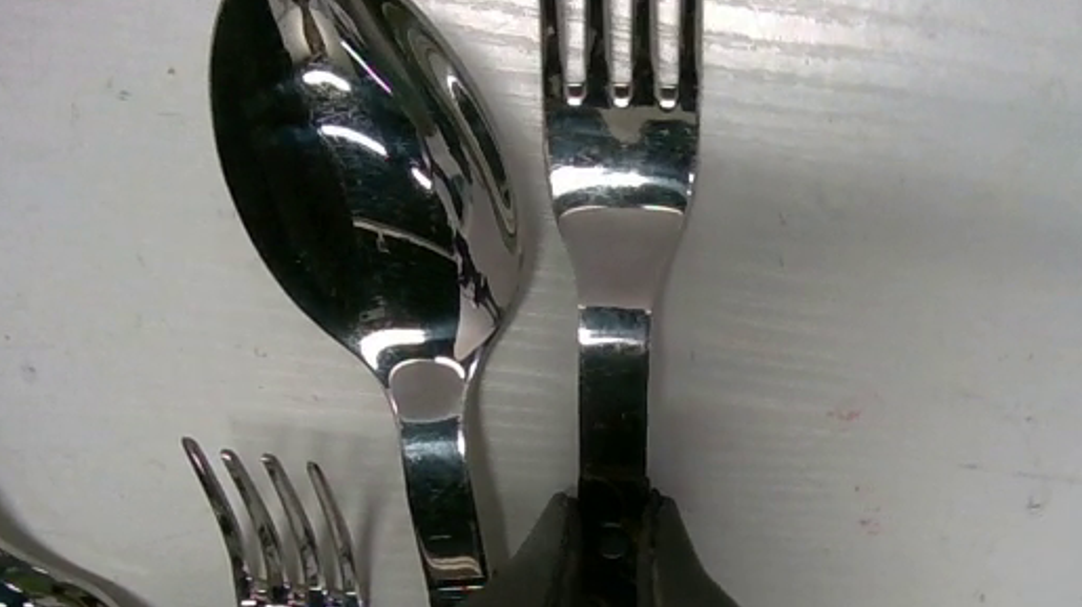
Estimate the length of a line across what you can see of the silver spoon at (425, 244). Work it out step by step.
Real size ≈ 3.5 cm
Endpoints: (300, 305), (514, 201)
Size in the image = √((514 − 300)² + (305 − 201)²) = 238 px
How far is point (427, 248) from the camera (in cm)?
11.5
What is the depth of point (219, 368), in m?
0.140
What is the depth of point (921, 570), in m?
0.154
